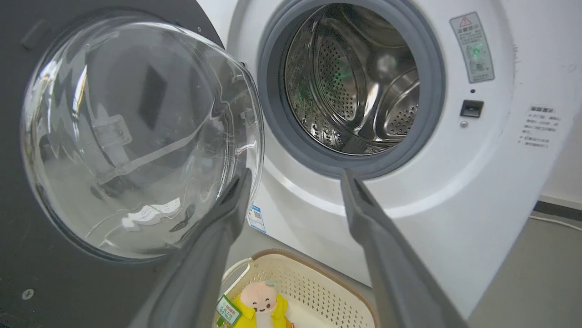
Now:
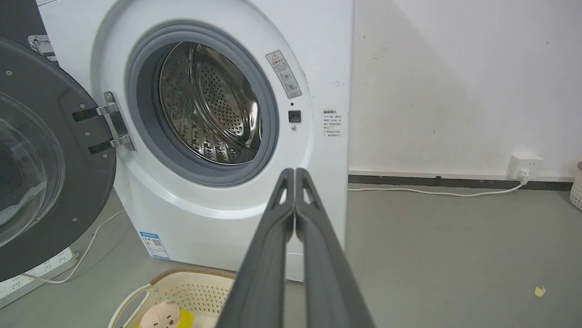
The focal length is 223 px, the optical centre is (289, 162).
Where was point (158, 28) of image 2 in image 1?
out of view
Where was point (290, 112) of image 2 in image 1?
[466, 101]
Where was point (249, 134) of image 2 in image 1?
[361, 120]
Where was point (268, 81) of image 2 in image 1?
[443, 57]
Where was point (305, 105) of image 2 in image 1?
[495, 96]
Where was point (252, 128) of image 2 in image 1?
[365, 114]
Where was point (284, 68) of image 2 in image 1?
[476, 39]
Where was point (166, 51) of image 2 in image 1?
[306, 18]
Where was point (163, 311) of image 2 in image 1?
[263, 292]
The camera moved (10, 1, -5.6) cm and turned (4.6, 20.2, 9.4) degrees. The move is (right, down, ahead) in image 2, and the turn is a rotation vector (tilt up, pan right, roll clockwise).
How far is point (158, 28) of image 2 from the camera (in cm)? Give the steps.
Match in image 1: out of view, so can't triangulate
Estimated depth ≈ 39.1 cm
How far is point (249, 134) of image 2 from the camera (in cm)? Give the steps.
Match in image 1: (361, 120)
Lens distortion: small
Without the rotation = (361, 120) rotated by (-4.6, -20.2, -9.4) degrees = (274, 136)
Parallax in x = 274 - 249 = 25 px
Pixels from centre = 274 - 289 = -15 px
Depth = (focal length * move right - pixels from centre * move ahead) / parallax = (223 * 10 - (-15) * (-5.6)) / 25 = (2230 - 84) / 25 = 2146 / 25 = 85.8 cm
